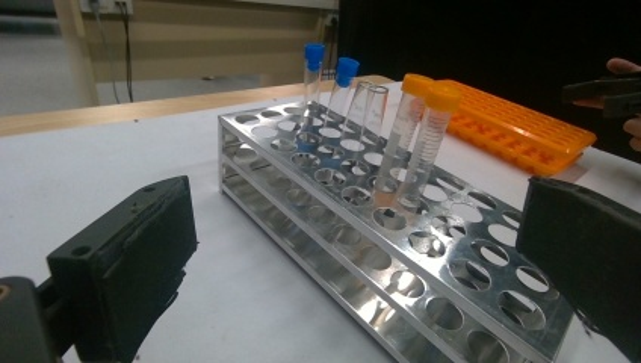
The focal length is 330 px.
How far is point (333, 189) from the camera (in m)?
0.19
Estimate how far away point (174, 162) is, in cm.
31.8
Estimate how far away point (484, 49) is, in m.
1.18
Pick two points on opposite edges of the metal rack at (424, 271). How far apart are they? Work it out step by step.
Actual span ≈ 24.3 cm
Edges: (221, 165), (563, 336)
Span in pixels = √((563 - 221)² + (336 - 165)²) = 382 px
